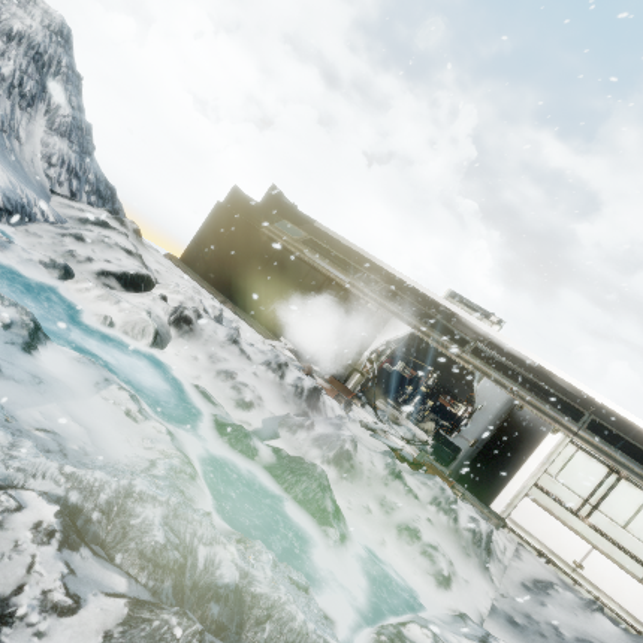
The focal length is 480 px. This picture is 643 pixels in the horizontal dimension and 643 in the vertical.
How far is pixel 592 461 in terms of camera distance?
11993mm

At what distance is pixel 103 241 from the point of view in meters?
12.6

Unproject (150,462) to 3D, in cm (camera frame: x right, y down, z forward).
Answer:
(-209, 174, 559)

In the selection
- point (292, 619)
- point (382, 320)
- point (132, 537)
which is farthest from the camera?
point (382, 320)

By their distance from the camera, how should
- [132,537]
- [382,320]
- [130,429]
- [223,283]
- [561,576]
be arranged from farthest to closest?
[223,283], [382,320], [561,576], [130,429], [132,537]

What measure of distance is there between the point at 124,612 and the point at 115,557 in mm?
696

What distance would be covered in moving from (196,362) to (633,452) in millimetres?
14752

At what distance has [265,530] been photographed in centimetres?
672

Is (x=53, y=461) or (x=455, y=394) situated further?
(x=455, y=394)

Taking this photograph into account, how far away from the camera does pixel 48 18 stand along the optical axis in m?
16.3

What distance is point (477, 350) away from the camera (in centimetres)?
1885

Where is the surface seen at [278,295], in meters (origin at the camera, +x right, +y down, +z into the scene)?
(-1.52, -0.83, 16.63)

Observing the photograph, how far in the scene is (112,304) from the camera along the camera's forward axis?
32.7 ft

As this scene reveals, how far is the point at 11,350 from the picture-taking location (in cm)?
583

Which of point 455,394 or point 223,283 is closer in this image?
point 223,283

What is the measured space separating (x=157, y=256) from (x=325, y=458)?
10.8 meters

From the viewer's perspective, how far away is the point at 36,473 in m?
3.70

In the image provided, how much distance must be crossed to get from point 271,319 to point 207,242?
4.41 meters

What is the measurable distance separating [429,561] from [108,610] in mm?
6700

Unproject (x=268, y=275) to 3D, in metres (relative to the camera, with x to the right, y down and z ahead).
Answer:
(-1.92, -1.53, 17.00)

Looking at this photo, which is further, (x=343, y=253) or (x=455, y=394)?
(x=455, y=394)

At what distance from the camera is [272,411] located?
10227 mm

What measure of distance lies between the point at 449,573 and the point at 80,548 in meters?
6.91
